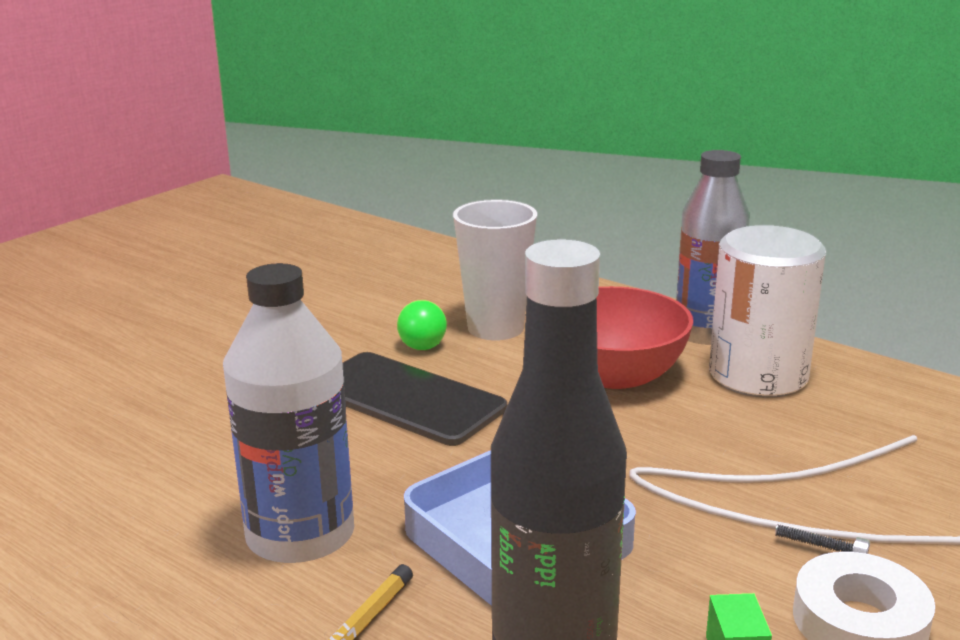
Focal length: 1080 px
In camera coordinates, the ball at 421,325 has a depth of 3 feet.
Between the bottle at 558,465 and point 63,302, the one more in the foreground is the bottle at 558,465.
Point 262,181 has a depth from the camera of 13 feet.
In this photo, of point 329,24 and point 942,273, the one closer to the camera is point 942,273.
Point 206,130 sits 4 feet from the camera.
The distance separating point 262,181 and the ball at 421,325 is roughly 11 feet.
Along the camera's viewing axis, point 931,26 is 12 feet out.
